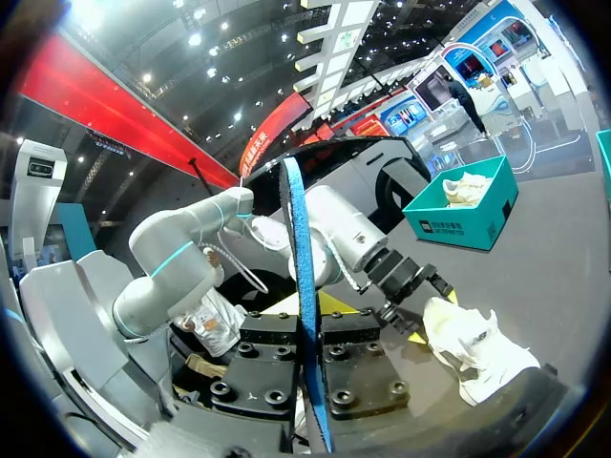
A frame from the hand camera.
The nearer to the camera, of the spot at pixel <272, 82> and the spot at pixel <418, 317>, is the spot at pixel <418, 317>.
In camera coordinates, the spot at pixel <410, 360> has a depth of 0.3 meters.
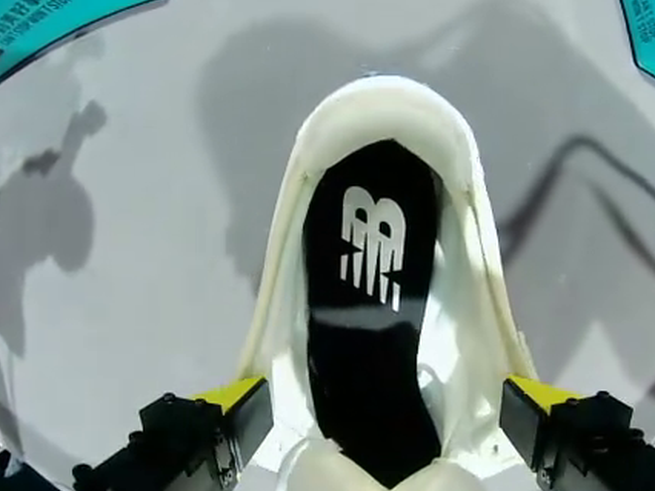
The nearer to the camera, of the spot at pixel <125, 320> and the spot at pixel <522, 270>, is the spot at pixel <522, 270>.
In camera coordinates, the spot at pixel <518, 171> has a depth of 0.2 meters.
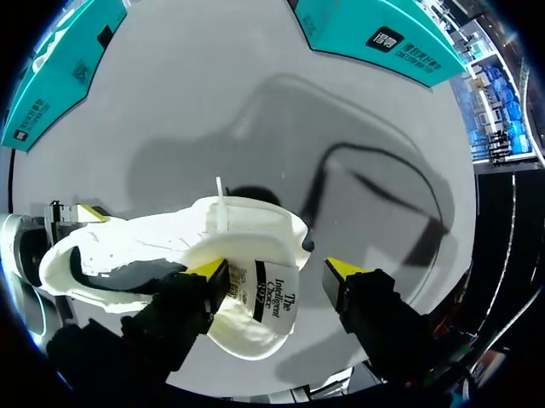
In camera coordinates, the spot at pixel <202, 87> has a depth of 0.2 meters.
